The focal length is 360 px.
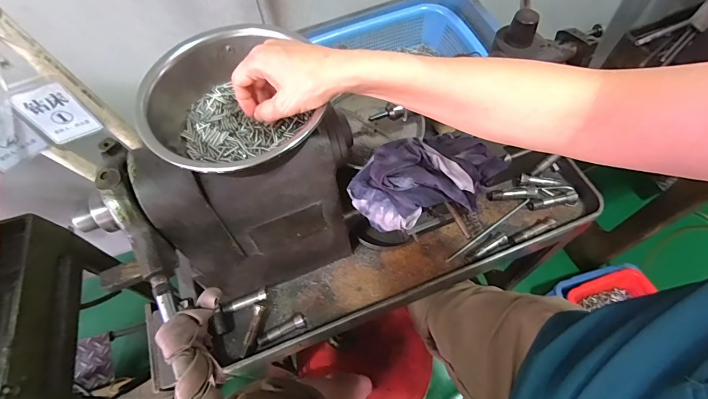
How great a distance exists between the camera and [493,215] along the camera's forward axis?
2.116ft

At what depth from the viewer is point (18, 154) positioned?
474 mm

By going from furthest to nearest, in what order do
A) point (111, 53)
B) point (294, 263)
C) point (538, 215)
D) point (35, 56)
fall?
point (111, 53), point (538, 215), point (294, 263), point (35, 56)

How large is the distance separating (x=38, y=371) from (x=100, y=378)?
1.988 ft

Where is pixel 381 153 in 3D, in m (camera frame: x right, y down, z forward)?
(0.032, -0.054, 0.425)

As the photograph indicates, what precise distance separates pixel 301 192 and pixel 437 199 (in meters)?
0.162

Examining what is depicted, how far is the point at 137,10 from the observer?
0.670 m

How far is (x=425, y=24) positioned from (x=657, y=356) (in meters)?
0.686

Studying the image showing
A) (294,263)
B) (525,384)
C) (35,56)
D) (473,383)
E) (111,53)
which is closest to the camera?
(525,384)

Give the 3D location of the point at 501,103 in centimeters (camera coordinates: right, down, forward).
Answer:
(12.2, -7.9, 30.0)

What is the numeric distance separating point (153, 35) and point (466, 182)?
674 millimetres

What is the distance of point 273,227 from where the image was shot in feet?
1.550

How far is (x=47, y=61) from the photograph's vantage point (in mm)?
416

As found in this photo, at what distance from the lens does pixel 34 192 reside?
0.986 meters

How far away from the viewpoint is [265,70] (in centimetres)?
31.3

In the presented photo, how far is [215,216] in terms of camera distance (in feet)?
1.368

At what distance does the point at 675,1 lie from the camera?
109.8 centimetres

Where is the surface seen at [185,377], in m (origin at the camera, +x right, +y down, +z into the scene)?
(-0.153, 0.163, 0.332)

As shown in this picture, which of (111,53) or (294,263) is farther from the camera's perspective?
(111,53)

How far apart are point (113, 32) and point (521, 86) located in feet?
2.463

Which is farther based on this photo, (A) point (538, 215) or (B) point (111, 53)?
(B) point (111, 53)

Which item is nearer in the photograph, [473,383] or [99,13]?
[473,383]
